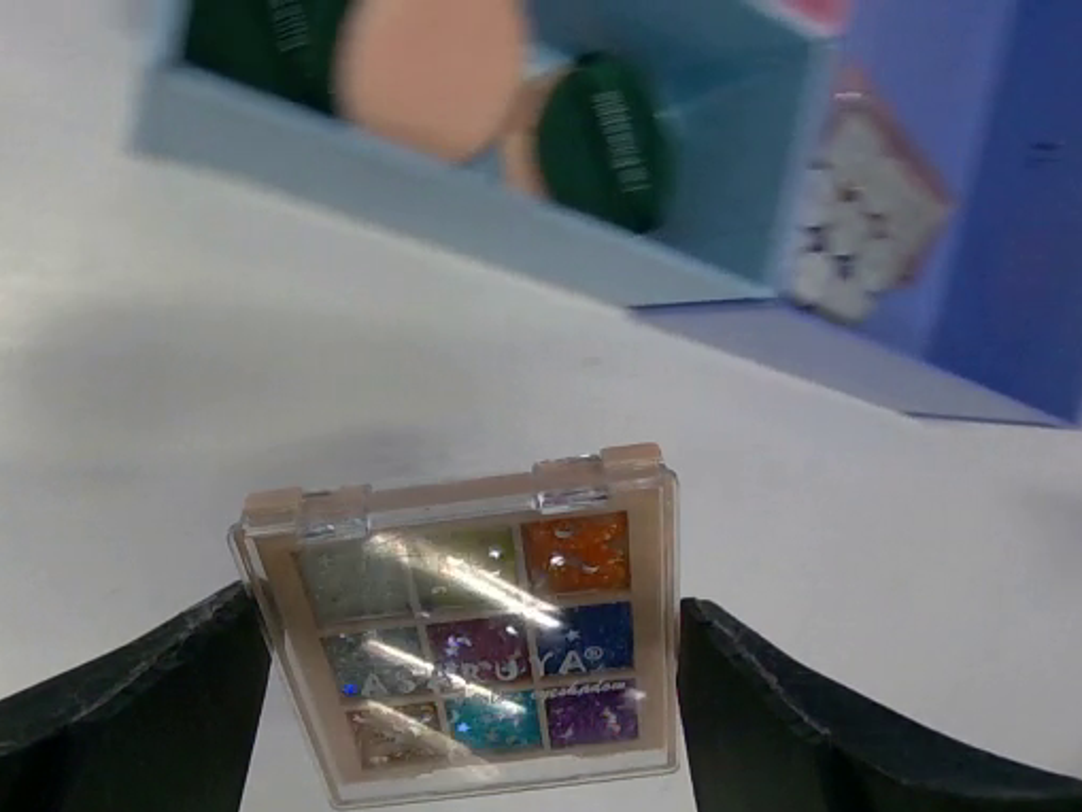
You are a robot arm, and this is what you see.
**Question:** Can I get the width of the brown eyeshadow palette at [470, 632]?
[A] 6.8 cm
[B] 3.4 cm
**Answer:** A

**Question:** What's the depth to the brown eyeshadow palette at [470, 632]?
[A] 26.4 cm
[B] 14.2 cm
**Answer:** B

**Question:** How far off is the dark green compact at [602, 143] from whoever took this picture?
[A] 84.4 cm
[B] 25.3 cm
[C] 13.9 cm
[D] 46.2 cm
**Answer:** B

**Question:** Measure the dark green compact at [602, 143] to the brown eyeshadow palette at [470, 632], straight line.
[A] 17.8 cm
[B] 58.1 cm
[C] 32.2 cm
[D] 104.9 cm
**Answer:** A

